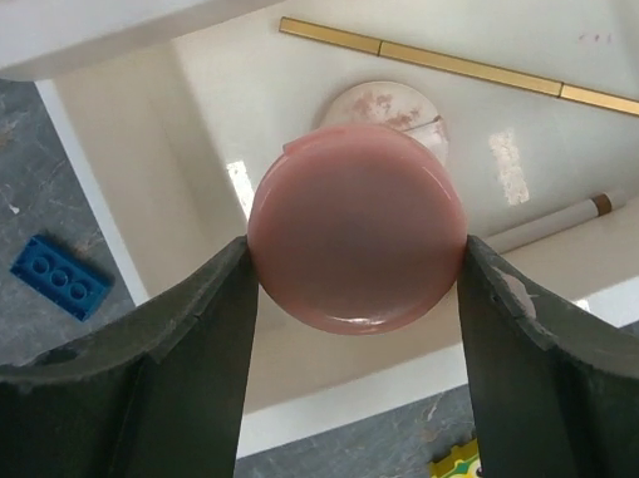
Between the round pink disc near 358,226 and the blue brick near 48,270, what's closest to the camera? I'd say the round pink disc.
